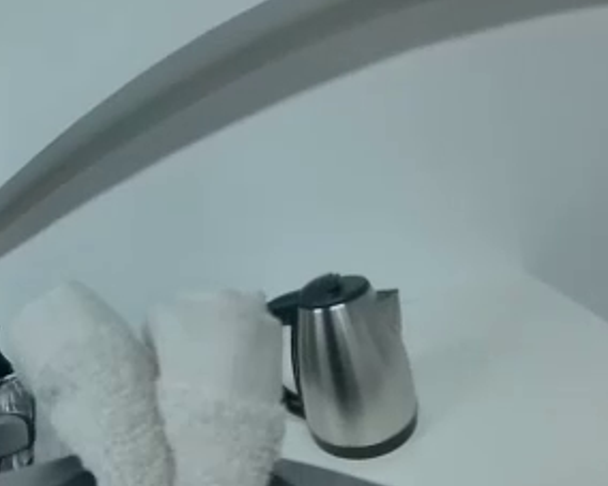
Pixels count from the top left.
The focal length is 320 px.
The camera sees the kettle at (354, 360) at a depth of 14.5 in.
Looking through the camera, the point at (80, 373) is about 2.3 in away.
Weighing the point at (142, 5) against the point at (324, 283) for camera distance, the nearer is the point at (324, 283).
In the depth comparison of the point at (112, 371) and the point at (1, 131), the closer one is the point at (112, 371).
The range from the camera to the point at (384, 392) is 14.6 in.
